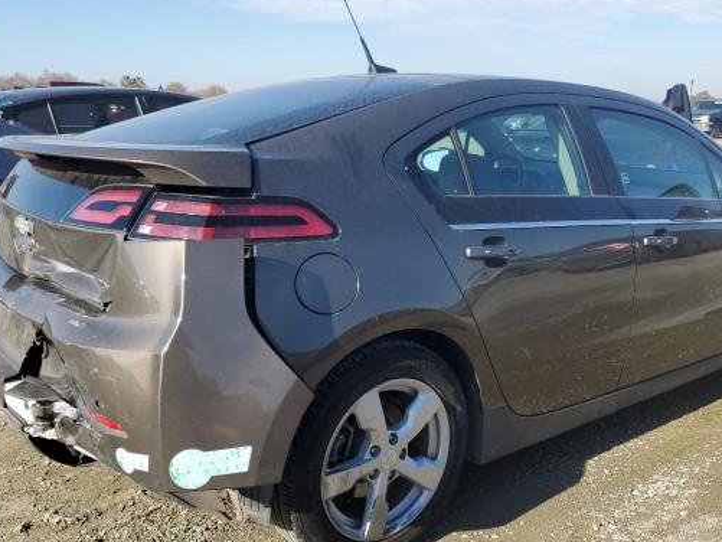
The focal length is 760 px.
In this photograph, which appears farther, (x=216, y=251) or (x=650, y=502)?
(x=650, y=502)

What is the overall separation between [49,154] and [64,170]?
68 mm

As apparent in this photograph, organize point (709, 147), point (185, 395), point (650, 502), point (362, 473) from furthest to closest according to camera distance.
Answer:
point (709, 147), point (650, 502), point (362, 473), point (185, 395)

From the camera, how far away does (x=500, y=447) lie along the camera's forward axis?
2.93 metres

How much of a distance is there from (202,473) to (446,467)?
952mm

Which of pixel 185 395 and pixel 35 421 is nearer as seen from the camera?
pixel 185 395

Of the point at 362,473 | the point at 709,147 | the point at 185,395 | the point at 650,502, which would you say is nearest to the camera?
the point at 185,395

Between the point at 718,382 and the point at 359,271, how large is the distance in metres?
3.05

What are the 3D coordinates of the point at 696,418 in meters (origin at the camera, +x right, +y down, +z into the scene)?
(1.77, 0.78, 3.88)

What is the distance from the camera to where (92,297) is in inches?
90.9

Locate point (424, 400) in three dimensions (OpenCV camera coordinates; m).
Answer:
(0.22, 0.45, 2.60)

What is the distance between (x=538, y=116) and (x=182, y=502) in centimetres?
205

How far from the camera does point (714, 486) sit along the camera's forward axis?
10.5ft

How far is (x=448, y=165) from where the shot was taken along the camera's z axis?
108 inches

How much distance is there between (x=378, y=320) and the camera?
2.36 m

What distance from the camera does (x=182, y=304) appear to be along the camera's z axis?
211cm

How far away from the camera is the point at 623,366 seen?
3308mm

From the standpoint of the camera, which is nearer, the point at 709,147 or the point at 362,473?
the point at 362,473

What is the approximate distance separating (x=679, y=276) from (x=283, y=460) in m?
2.14

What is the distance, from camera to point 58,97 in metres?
7.35

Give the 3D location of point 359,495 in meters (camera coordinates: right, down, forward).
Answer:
(0.00, 0.79, 2.63)

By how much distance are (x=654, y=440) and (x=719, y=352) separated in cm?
67

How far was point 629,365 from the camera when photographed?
3338 millimetres
